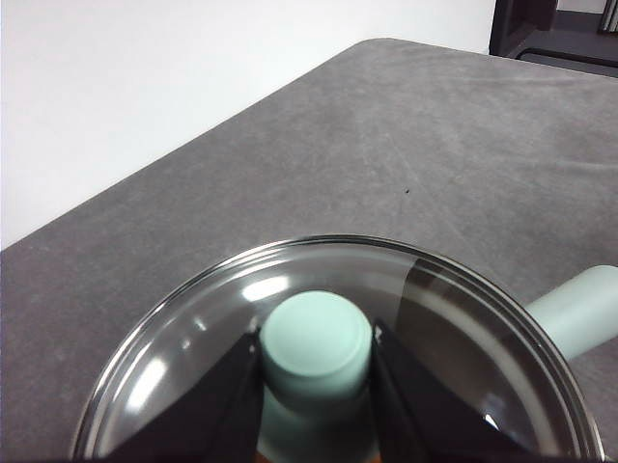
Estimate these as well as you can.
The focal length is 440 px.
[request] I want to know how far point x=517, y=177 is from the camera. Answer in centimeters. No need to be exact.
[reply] approx. 46 centimeters
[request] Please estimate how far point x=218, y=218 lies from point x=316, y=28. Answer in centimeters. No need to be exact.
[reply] approx. 40 centimeters
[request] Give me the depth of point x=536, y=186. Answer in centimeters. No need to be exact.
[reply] approx. 45 centimeters
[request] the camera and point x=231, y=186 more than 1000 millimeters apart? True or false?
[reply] false
